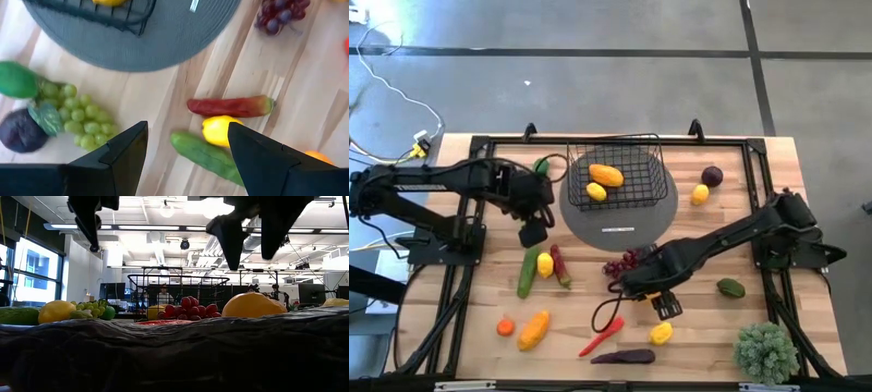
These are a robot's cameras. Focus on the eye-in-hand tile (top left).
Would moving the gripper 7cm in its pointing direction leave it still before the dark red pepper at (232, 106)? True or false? true
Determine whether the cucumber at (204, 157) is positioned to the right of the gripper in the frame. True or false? true
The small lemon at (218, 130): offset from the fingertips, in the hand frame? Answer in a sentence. Move the gripper 5.2cm to the right, 7.4cm down and 12.8cm forward.
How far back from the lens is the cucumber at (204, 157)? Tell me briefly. 26.4cm or so.
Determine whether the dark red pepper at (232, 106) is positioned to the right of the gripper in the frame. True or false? true
